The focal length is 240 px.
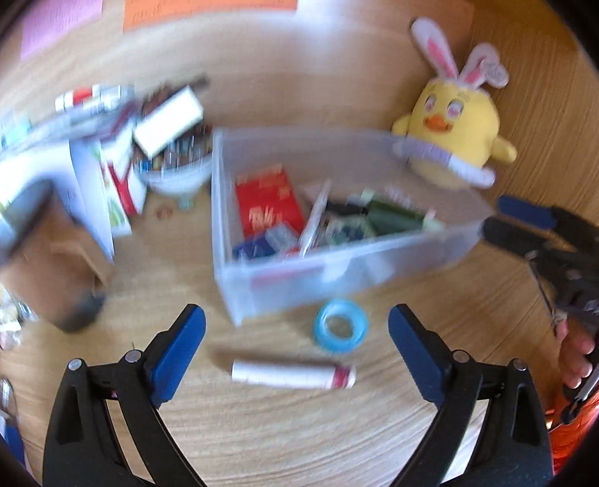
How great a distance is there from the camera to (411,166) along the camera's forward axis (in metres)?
0.297

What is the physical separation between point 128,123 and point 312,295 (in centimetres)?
24.3

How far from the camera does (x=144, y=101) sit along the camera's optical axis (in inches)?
7.91

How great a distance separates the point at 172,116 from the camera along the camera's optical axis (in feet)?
0.609

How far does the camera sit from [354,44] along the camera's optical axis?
233mm

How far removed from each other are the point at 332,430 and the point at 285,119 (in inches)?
13.92

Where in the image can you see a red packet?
[268,204]

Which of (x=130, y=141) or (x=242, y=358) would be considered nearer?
(x=242, y=358)

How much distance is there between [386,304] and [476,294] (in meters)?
0.123

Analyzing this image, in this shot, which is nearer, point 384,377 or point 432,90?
point 384,377

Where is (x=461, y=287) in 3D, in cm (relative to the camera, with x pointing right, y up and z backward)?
(17.7, -4.8, -21.2)

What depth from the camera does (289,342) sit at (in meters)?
0.168

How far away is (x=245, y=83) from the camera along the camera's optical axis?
24.5 cm

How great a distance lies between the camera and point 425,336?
0.253 ft

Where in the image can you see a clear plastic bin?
(336,273)

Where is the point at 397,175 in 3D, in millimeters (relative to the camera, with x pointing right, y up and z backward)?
(141, 97, -311)

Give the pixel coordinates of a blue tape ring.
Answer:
[341,326]

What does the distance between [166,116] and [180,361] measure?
218 mm

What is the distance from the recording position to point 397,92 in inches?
12.14

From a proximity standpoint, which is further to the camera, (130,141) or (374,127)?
(374,127)
